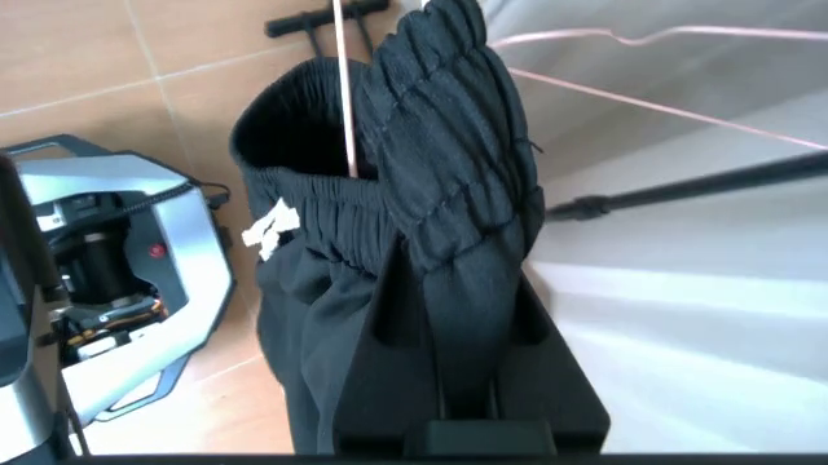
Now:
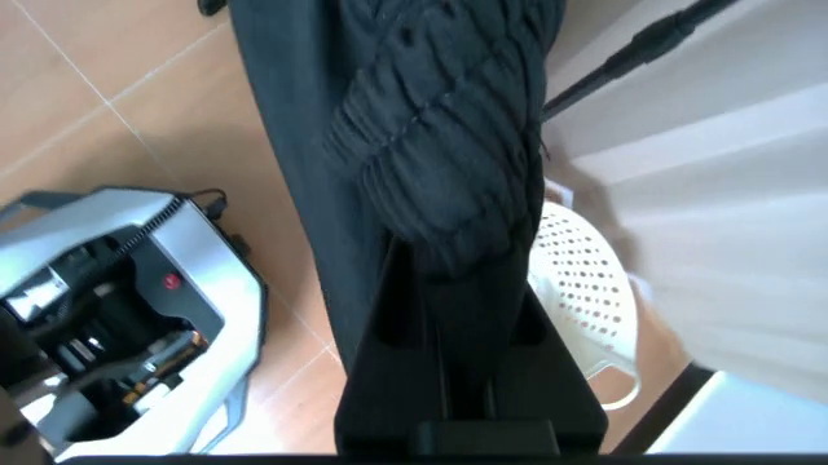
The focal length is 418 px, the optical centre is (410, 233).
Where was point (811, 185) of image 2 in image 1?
[697, 347]
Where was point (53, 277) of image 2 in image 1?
[54, 212]
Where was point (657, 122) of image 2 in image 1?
[603, 255]
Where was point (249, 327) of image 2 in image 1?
[207, 312]
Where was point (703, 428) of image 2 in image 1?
out of view
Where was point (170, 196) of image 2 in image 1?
[182, 179]
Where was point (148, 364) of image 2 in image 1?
[103, 315]
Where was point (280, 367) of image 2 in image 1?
[219, 357]
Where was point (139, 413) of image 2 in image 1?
[79, 358]
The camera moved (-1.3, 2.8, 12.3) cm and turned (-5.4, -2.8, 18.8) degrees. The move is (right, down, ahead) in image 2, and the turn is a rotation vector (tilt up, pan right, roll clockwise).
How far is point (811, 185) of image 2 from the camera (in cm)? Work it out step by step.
Match in image 1: (697, 347)
Lens distortion: small
With the camera's turn undone = (697, 347) rotated by (5.4, 2.8, -18.8) degrees = (740, 206)
Parallax in x = 740 - 811 = -71 px
Pixels from centre = 740 - 410 = 330 px
Depth = (focal length · move right - pixels from centre · move ahead) / parallax = (418 · (-1.3) - 330 · 12.3) / (-71) = (-543.4 - 4059) / (-71) = -4602.4 / (-71) = 64.8 cm
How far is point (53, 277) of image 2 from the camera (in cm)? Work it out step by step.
Match in image 1: (54, 212)
Lens distortion: small
With the camera's turn undone = (54, 212) rotated by (5.4, 2.8, -18.8) degrees = (94, 283)
Parallax in x = 94 - 53 = 41 px
Pixels from centre = 94 - 410 = -316 px
Depth = (focal length · move right - pixels from centre · move ahead) / parallax = (418 · (-1.3) - (-316) · 12.3) / 41 = (-543.4 - (-3886.8)) / 41 = 3343.4 / 41 = 81.5 cm
